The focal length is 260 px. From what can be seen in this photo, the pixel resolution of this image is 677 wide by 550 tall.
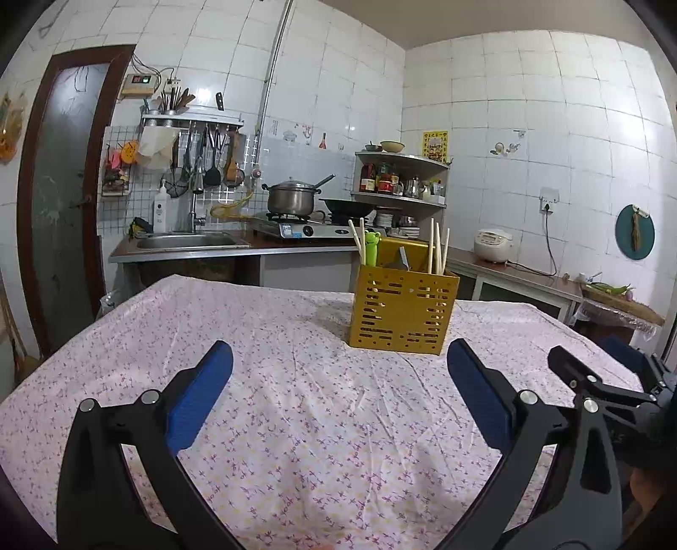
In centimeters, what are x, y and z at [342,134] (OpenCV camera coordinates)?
(3.3, -101.2, 176.7)

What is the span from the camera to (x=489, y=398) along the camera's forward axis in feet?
0.23

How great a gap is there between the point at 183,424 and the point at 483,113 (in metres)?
2.23

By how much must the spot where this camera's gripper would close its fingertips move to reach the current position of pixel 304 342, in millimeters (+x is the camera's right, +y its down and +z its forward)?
(-49, 72, 247)

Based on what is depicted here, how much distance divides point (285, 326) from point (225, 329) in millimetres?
97

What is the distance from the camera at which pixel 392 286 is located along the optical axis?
1.195ft

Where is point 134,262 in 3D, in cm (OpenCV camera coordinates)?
(-74.6, -2.8, 74.7)

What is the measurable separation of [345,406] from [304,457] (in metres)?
0.08

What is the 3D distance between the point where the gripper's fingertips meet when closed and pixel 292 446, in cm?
14.2

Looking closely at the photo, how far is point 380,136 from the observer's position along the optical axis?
2.00m

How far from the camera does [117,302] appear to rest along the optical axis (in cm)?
102.0

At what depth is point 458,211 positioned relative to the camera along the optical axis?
181.6 centimetres

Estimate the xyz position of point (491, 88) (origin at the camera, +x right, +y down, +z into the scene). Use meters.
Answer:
(1.185, -1.402, 1.391)

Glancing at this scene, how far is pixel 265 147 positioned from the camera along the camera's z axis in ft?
4.70

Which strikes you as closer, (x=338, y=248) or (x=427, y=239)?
(x=338, y=248)

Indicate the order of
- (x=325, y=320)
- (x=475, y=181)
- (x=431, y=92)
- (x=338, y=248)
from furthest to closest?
(x=431, y=92) → (x=475, y=181) → (x=338, y=248) → (x=325, y=320)

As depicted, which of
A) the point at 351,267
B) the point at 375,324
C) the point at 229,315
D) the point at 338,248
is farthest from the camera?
the point at 351,267

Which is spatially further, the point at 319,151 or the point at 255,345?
the point at 319,151

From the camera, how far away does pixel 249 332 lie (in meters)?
0.37

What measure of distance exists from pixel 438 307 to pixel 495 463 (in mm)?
241

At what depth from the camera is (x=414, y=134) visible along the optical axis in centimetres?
202.7

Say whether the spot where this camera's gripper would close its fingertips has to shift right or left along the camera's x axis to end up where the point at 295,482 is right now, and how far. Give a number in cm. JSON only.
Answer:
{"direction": "left", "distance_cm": 3.3}

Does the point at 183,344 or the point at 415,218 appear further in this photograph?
the point at 415,218

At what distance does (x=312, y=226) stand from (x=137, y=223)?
901 mm

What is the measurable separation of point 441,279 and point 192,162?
4.428 feet

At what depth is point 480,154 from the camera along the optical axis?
1605 millimetres

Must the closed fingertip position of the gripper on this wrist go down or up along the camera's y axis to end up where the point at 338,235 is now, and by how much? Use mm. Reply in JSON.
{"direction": "up", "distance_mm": 212}
